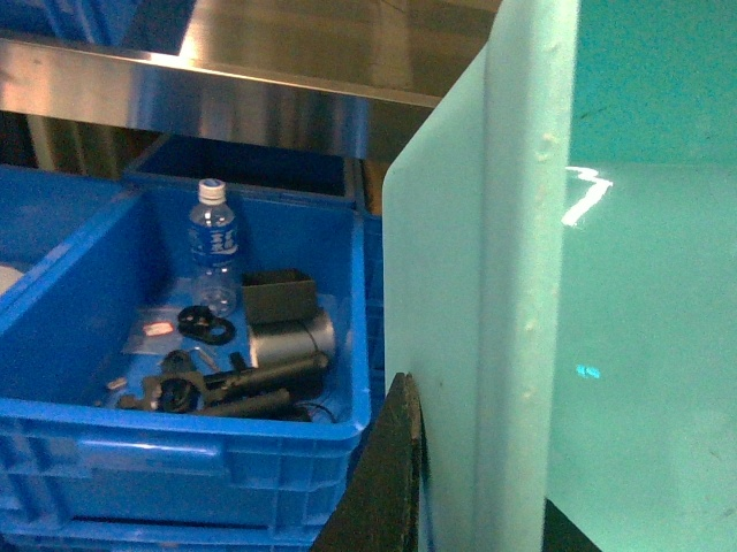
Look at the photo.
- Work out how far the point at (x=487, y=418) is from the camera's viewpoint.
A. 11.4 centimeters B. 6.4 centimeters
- B
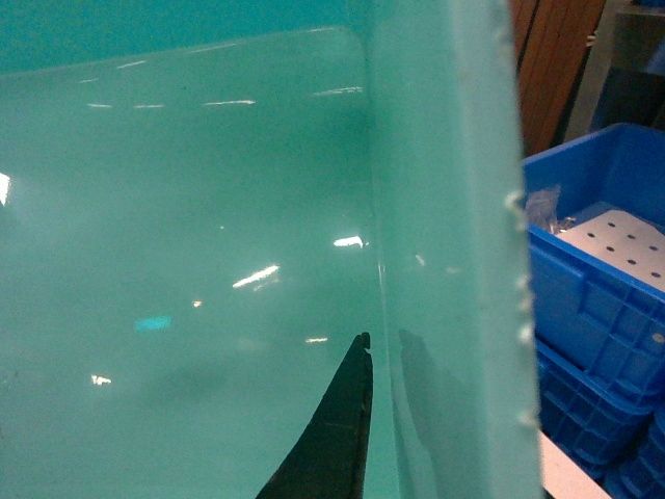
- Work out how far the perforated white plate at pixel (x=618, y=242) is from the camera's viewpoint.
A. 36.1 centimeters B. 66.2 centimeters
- B
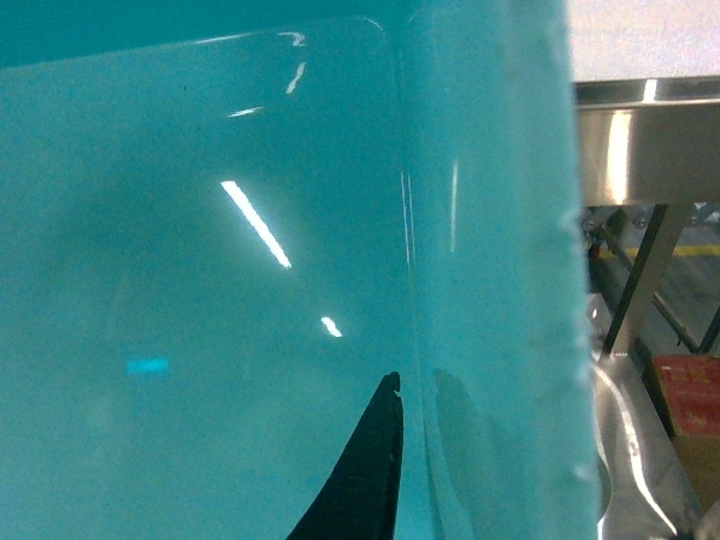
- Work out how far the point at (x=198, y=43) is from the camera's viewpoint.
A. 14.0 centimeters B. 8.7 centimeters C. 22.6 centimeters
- A
